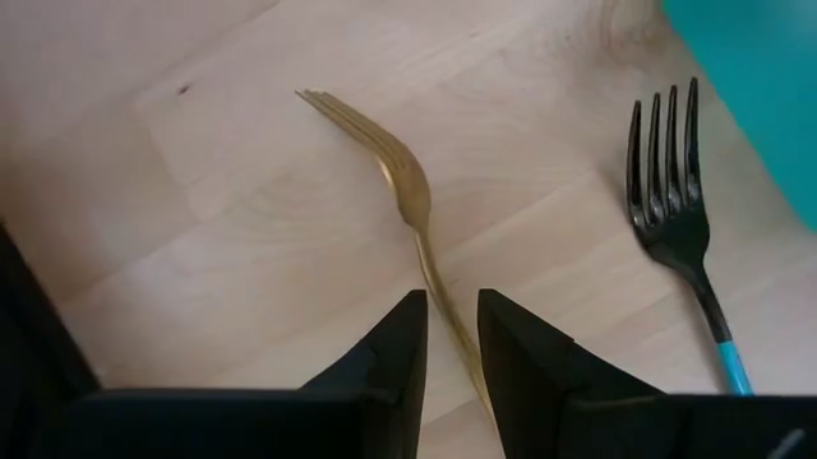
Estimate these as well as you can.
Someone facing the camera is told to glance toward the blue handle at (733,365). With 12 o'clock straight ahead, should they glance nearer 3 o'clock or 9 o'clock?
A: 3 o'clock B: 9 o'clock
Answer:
B
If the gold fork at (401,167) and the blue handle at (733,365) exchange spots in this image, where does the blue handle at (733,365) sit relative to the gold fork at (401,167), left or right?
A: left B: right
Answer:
A
